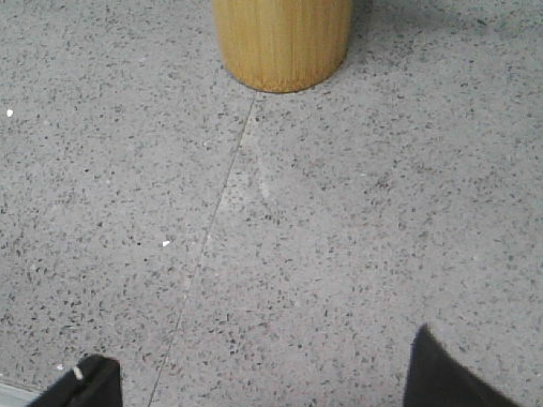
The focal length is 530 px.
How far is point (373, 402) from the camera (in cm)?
23.6
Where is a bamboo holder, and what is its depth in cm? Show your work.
Location: (281, 45)
Endpoints: (220, 46), (346, 46)
Apparent span = 346 - 220 = 126 px
True span ~ 7.4 cm
Distance from the camera = focal length * true span / apparent span = 530 * 7.4 / 126 = 31.1 cm
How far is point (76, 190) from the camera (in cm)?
30.0
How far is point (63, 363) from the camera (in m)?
0.257
